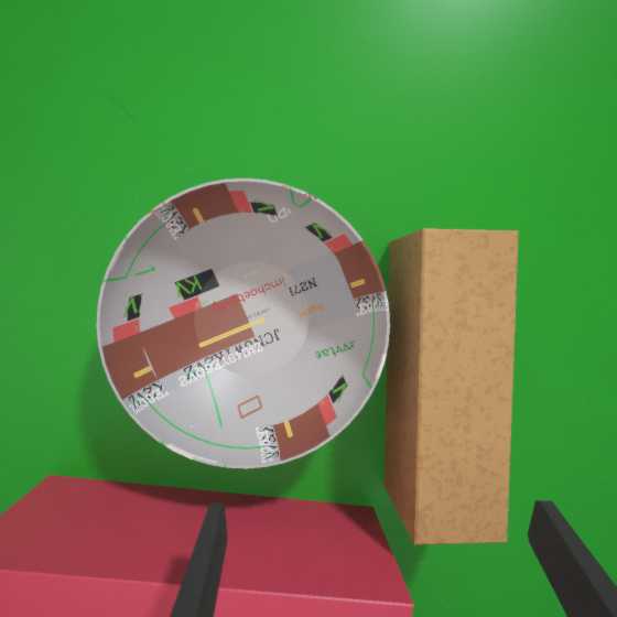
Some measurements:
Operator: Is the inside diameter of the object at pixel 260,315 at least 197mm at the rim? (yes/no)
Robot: no
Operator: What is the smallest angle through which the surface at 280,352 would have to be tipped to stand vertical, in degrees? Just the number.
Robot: 90
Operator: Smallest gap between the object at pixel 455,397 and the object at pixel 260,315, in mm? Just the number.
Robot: 9
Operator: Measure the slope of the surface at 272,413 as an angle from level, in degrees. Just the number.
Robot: 44
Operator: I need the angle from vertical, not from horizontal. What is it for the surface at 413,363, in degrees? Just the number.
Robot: 0
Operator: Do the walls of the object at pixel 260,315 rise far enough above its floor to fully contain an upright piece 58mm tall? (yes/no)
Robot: no
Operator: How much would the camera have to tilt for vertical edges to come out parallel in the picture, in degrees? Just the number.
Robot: 85
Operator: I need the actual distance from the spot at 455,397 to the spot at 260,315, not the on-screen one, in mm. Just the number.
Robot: 91
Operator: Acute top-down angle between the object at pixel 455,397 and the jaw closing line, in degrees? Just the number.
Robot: 89
